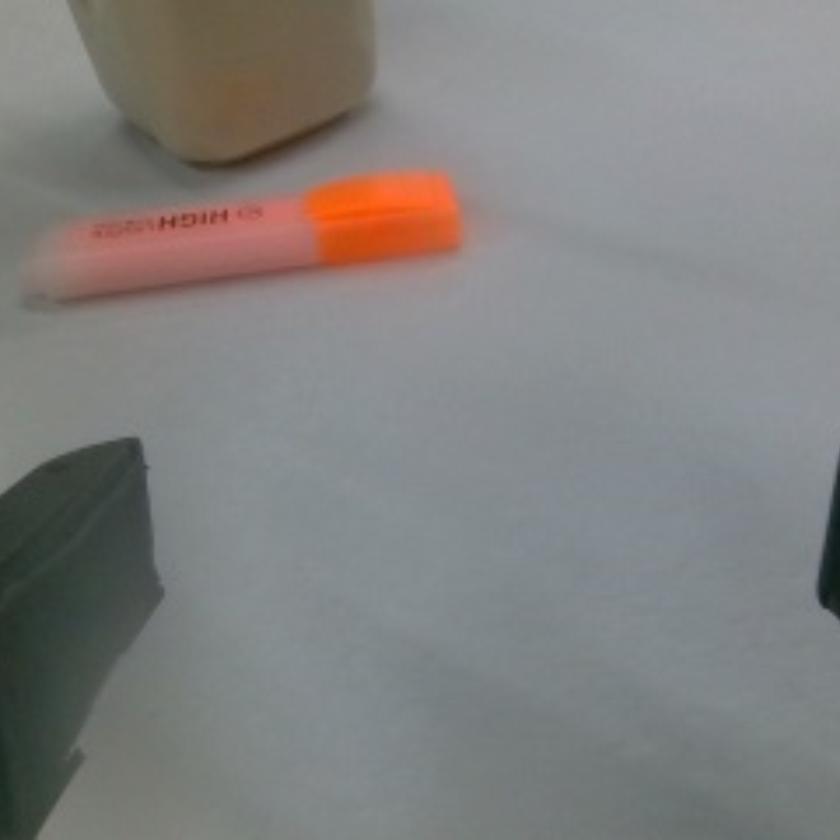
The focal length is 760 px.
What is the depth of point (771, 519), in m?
0.15
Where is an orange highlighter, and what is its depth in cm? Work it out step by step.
Position in the image: (250, 232)
Endpoints: (29, 263), (460, 206)
Span in pixels = sqrt((460 - 29)**2 + (263 - 206)**2) = 435 px
Actual span ~ 11.5 cm
Distance from the camera = focal length * actual span / span in pixels = 760 * 11.5 / 435 = 20.1 cm
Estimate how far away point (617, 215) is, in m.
0.22
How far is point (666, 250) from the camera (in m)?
0.21
